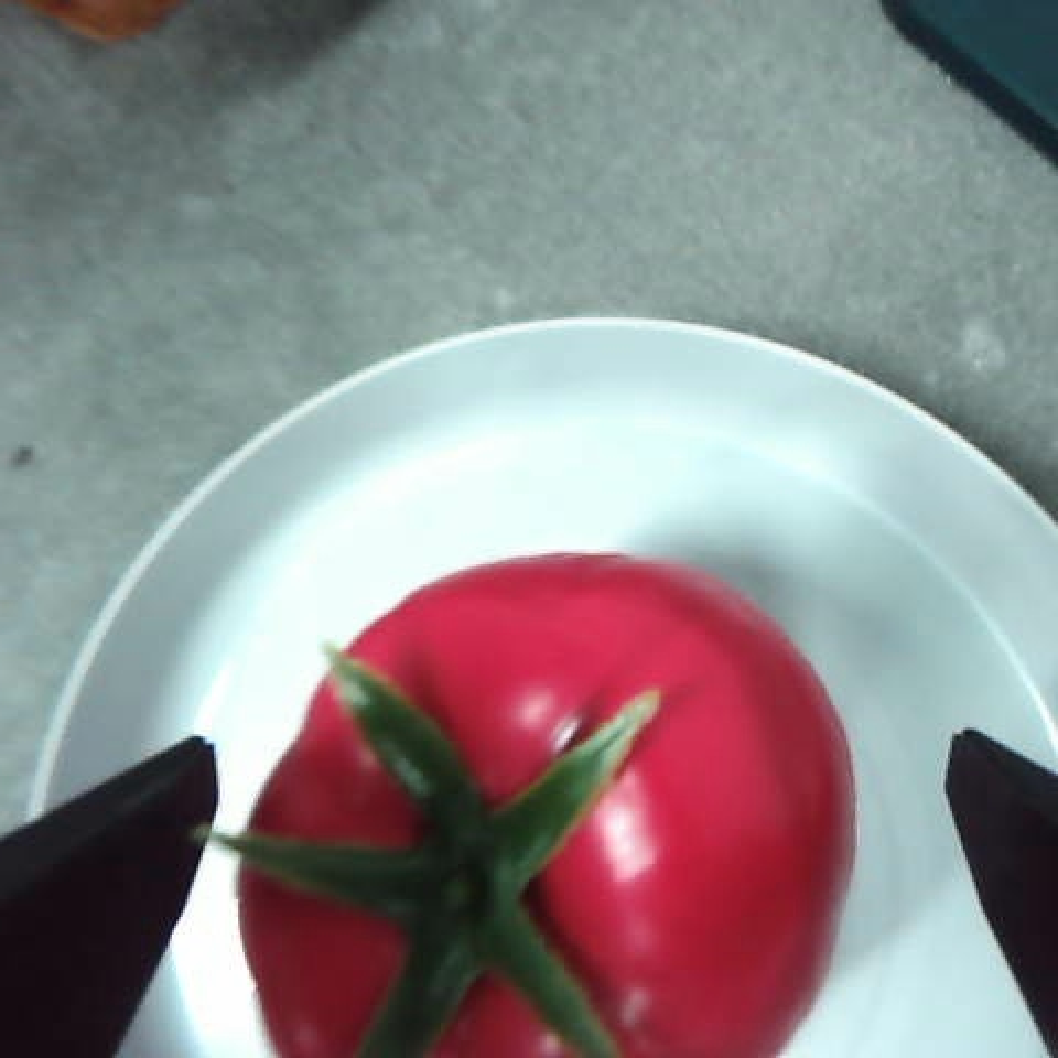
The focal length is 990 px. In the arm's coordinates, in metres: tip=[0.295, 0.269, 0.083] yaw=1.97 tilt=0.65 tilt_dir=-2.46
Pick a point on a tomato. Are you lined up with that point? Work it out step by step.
Tomato: pixel (684, 893)
Where the gripper would land, going straight down: (589, 764)
Offset right in the picture ≈ 0.013 m
Offset up in the picture ≈ -0.013 m
Picture right, in the arm's axes = (cos(yaw), sin(yaw)) = (cos(1.97), sin(1.97)) = (-0.389, 0.921)
Picture up, in the arm's axes = (-sin(yaw), cos(yaw)) = (-0.921, -0.389)
Move = offset right · picture right + offset up · picture up = 0.013 · (-0.389, 0.921) + (-0.013) · (-0.921, -0.389) = (0.007, 0.017) m
New position = tip + move = (0.295, 0.269) + (0.007, 0.017) = (0.302, 0.286) m
Length of the move = √(0.007² + 0.017²) = 0.018 m
Lined up (within 0.02 m)? 0.018 < 0.02, so yes
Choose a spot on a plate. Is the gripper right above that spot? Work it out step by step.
Plate: pixel (728, 452)
Where the gripper would land, going straight down: (589, 764)
Offset right in the picture ≈ 0.017 m
Offset up in the picture ≈ 0.055 m
Picture right, in the arm's axes = (cos(yaw), sin(yaw)) = (cos(1.97), sin(1.97)) = (-0.389, 0.921)
Picture up, in the arm's axes = (-sin(yaw), cos(yaw)) = (-0.921, -0.389)
Move = offset right · picture right + offset up · picture up = 0.017 · (-0.389, 0.921) + 0.055 · (-0.921, -0.389) = (-0.057, -0.006) m
New position = tip + move = (0.295, 0.269) + (-0.057, -0.006) = (0.238, 0.263) m
Length of the move = √((-0.057)² + (-0.006)²) = 0.057 m
Lined up (within 0.02 m)? 0.057 ≥ 0.02, so no
